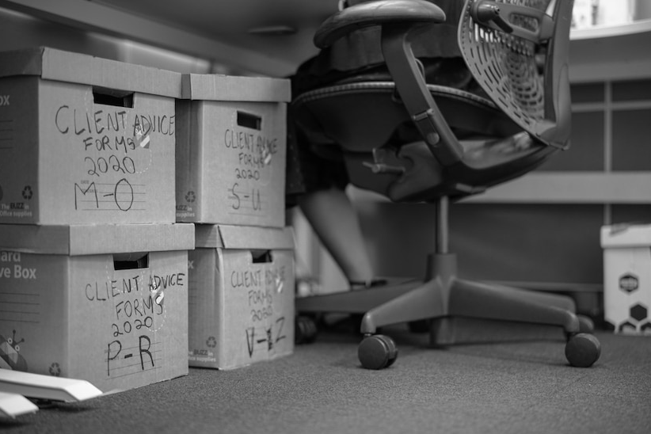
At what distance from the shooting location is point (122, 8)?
1.67 meters

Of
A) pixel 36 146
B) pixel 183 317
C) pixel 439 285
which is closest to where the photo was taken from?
pixel 36 146

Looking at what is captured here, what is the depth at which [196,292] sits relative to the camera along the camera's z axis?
4.54 feet

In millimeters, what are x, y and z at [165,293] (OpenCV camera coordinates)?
(-288, 138, 1272)

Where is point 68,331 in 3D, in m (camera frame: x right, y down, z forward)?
(-0.39, 0.18, 1.08)

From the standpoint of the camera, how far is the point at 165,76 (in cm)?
130

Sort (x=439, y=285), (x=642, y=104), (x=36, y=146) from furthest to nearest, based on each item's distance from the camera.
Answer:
(x=642, y=104), (x=439, y=285), (x=36, y=146)

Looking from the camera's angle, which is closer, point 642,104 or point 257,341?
point 257,341

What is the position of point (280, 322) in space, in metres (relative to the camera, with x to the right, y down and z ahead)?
(-0.10, 0.23, 1.52)

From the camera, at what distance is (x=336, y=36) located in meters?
1.32

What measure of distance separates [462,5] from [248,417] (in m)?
0.86

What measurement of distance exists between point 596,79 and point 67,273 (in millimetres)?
1723

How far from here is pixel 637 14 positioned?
7.08ft

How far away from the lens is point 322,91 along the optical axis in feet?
4.80

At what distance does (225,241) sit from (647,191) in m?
1.41

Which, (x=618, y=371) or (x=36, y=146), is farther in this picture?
(x=618, y=371)

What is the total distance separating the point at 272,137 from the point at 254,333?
0.42m

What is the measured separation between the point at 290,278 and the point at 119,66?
0.60m

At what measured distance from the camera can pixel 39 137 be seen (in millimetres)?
1080

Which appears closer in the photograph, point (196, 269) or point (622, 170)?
point (196, 269)

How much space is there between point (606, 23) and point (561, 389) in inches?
56.0

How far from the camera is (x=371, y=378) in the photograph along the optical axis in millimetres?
1282

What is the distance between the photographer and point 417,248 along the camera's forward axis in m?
2.52
